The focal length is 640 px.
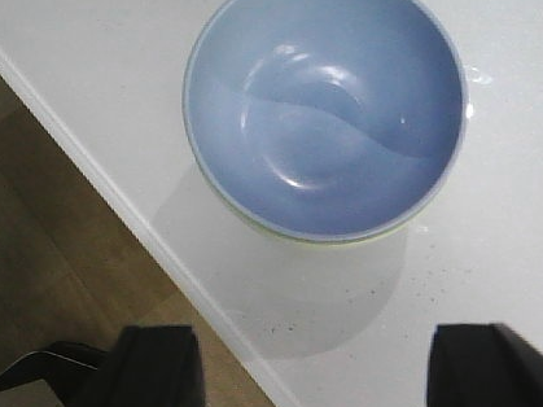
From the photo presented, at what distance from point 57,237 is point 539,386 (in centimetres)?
113.8

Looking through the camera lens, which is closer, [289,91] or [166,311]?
[289,91]

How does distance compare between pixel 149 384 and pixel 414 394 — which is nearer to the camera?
pixel 149 384

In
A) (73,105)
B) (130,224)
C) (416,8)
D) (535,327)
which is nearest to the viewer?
(416,8)

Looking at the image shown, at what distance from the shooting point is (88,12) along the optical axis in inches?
16.17

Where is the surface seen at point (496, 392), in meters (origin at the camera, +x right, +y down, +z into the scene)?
(0.034, 0.028, 0.094)

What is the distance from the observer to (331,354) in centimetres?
33.0

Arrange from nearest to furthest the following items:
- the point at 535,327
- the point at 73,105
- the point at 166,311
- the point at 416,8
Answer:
the point at 416,8, the point at 535,327, the point at 73,105, the point at 166,311

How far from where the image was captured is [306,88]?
1.176 ft

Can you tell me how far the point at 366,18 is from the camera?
1.078ft

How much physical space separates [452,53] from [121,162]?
193mm

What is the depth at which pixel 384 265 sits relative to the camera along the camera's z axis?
346mm

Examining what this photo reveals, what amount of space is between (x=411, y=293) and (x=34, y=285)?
0.92 meters

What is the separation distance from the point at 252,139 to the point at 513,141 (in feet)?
0.51

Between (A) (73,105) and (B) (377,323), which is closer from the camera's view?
(B) (377,323)

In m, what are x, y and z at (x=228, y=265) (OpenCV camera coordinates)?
(-0.023, 0.034, 0.349)

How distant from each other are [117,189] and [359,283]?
0.15m

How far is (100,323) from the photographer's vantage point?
1090 mm

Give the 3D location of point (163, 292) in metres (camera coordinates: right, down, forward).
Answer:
(-0.184, 0.152, 1.105)

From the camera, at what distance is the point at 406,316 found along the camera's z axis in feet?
1.10

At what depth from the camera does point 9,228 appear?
115.7 centimetres

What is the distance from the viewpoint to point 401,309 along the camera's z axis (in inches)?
13.28

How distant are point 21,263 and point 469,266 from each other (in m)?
0.96
